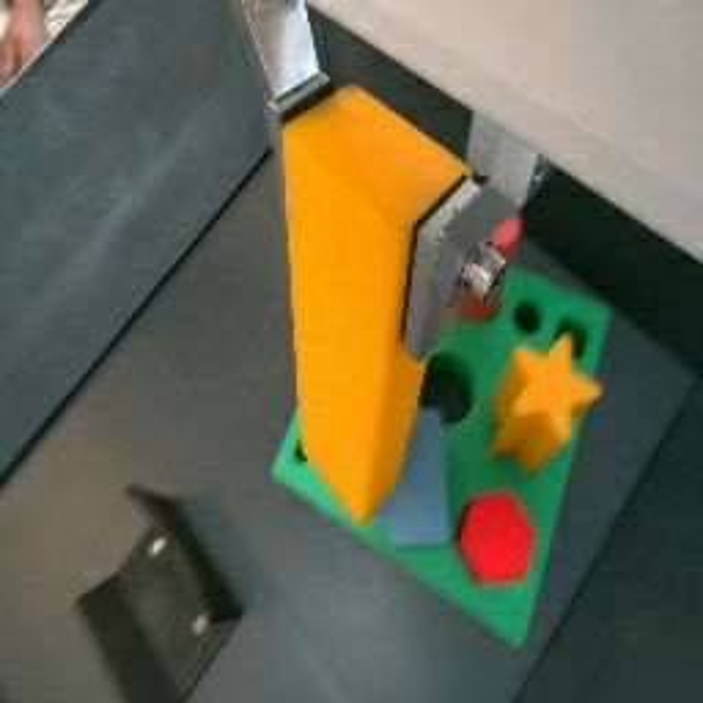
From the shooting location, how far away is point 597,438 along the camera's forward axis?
39.9 centimetres

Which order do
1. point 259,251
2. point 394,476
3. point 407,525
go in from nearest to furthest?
point 394,476 → point 407,525 → point 259,251

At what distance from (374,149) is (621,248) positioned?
0.365 metres

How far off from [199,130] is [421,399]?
36.0cm

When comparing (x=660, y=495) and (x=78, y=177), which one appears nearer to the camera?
(x=660, y=495)

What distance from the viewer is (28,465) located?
493 mm

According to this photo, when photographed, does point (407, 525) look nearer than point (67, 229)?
Yes

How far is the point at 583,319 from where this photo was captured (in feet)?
1.253

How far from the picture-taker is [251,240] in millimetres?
526

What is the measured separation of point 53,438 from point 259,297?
0.889 ft

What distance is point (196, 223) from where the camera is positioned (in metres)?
0.531

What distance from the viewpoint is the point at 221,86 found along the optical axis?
20.62 inches

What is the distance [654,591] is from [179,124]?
58.5 cm

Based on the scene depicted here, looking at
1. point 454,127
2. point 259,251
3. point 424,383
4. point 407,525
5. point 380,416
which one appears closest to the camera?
point 380,416

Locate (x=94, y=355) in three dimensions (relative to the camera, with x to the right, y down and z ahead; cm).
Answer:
(-29.6, 0.4, 50.6)

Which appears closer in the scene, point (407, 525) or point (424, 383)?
point (407, 525)

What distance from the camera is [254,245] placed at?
52.3cm

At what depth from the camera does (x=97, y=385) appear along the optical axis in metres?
0.506

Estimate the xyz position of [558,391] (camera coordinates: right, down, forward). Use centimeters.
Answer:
(13.7, 1.9, 27.1)

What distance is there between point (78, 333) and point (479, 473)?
455mm

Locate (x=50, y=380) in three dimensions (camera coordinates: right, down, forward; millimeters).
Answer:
(-340, 25, 493)

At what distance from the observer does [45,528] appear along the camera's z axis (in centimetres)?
46.8

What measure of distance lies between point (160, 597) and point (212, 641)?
65 millimetres
